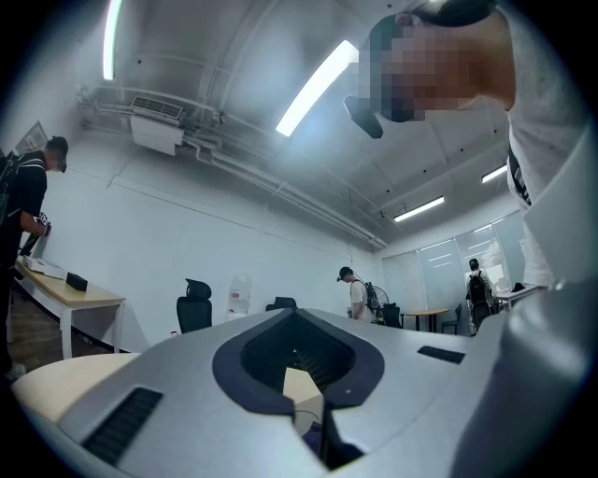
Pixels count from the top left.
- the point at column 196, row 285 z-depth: 101.0 cm
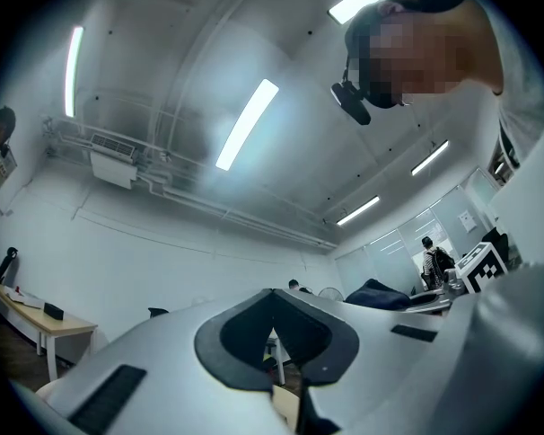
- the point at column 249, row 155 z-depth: 246.6 cm
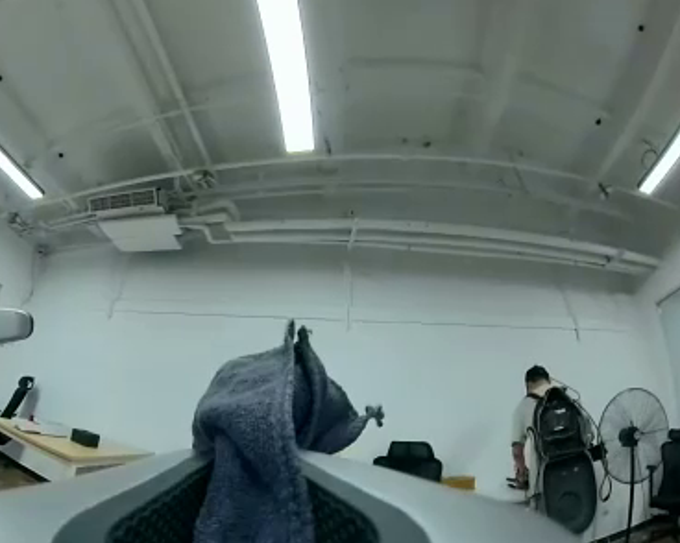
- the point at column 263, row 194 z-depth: 252.8 cm
